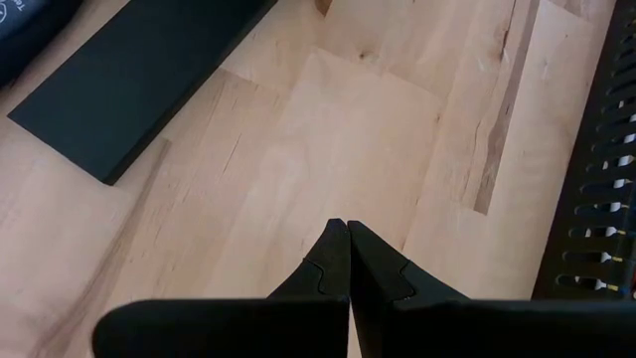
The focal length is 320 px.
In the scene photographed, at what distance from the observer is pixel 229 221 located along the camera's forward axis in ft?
0.517

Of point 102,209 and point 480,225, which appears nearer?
point 102,209

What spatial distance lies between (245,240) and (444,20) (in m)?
0.182

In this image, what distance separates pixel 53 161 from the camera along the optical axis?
0.147 meters

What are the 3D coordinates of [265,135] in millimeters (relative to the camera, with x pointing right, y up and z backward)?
(-29, 24, -169)

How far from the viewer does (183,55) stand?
163mm

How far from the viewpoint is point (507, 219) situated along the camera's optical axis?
0.190 meters

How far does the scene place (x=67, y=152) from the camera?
145 millimetres

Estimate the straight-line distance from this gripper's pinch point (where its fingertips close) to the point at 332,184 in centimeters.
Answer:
6.5

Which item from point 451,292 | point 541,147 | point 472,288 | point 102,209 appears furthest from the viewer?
point 541,147

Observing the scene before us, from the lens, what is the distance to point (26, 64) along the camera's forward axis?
5.86 inches

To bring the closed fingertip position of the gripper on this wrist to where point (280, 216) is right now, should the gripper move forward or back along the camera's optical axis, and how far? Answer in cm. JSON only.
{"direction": "forward", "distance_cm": 5.4}

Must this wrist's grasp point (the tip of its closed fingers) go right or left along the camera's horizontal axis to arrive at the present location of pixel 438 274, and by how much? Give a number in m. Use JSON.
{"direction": "right", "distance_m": 0.054}

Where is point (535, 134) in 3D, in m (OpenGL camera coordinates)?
(0.137, 0.031, -0.204)

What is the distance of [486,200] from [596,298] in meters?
0.069

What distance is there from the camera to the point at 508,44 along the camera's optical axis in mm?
212

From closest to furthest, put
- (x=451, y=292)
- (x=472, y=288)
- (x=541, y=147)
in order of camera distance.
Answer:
(x=451, y=292) → (x=472, y=288) → (x=541, y=147)

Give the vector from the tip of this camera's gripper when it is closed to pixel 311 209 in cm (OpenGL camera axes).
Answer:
(-1.5, 0.5, -5.7)

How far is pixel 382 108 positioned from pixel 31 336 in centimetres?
19.6

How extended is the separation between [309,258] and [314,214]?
9.1cm

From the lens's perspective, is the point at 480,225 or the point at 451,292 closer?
the point at 451,292

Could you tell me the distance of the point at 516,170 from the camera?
0.197 metres

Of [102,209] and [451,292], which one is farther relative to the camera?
[102,209]

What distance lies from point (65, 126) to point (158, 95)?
0.141ft

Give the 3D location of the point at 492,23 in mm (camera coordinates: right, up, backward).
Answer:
(114, 106, -212)

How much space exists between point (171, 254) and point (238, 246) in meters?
0.030

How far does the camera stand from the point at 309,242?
16.4 centimetres
